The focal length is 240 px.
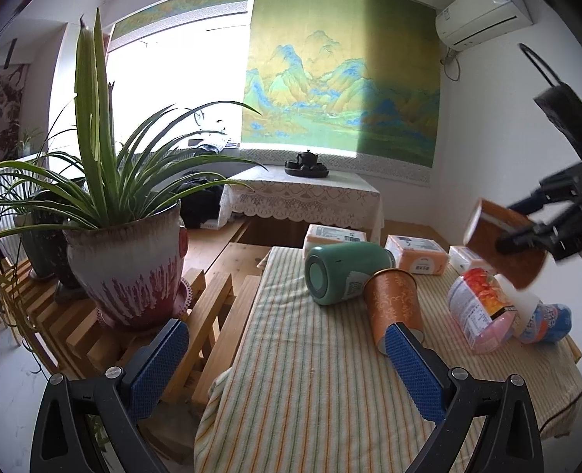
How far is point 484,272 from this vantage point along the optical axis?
248mm

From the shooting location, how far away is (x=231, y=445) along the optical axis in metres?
0.129

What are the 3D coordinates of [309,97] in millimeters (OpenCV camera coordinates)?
(133, -1006, 1509)

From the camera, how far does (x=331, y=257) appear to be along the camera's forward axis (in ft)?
0.940

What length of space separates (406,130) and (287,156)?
3.064 ft

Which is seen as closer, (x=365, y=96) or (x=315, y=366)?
(x=315, y=366)

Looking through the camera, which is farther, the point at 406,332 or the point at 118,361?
the point at 118,361

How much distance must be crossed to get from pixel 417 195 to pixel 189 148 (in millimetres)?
1865

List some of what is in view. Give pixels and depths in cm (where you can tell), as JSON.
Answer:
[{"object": "cup", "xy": [488, 236]}, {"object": "green bottle", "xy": [341, 273], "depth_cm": 27.9}, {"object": "striped cloth", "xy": [306, 394], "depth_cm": 18.5}]

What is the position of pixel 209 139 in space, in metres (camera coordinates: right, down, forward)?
(-0.643, -0.783, 1.731)

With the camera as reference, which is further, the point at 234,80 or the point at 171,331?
the point at 234,80

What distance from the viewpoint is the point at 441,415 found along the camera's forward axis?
0.048m

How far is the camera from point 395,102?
144.8cm

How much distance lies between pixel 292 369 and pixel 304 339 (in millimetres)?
47

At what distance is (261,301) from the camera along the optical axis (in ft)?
1.016

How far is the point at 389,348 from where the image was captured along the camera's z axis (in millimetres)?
103

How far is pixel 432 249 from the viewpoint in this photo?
0.405 m

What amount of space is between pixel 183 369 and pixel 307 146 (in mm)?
1667
